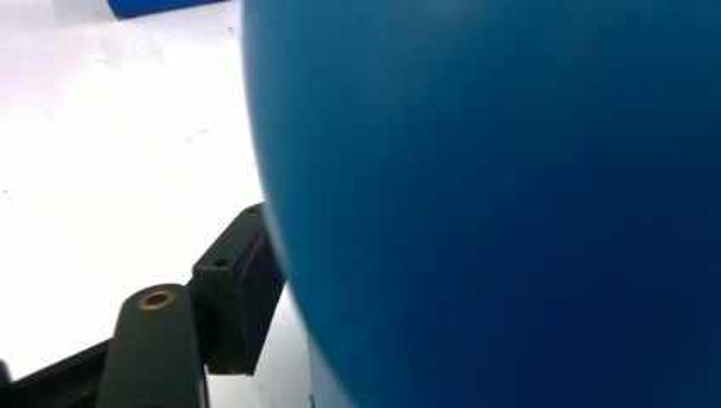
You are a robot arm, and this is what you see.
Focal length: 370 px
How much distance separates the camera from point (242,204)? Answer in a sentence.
Point (242,204) sits about 0.208 m away.
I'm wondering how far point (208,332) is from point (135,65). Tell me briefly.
About 0.293 m, straight-line.
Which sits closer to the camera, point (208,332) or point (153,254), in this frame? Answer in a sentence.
Pretty sure it's point (208,332).
